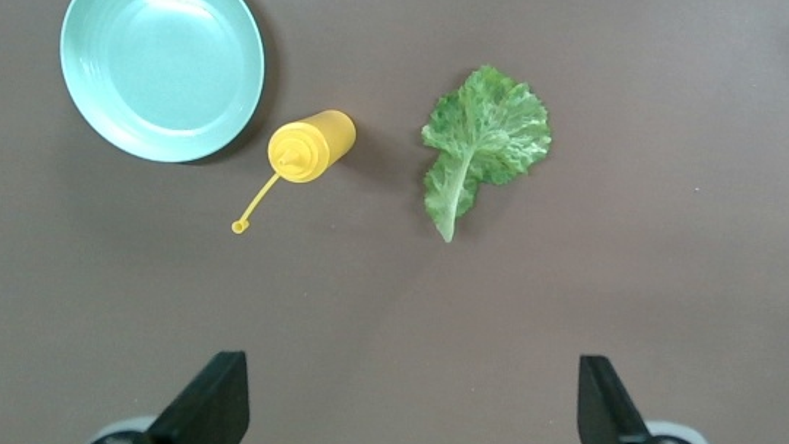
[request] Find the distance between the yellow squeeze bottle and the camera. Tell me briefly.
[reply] Roughly 42.9 centimetres from the viewpoint.
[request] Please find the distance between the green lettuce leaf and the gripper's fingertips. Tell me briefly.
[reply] About 40.6 centimetres.
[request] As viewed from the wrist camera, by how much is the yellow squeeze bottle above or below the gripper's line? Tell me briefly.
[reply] Looks like 4.1 centimetres up.
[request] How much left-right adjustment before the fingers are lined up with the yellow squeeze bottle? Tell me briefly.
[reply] I'd say 10.2 centimetres to the left.
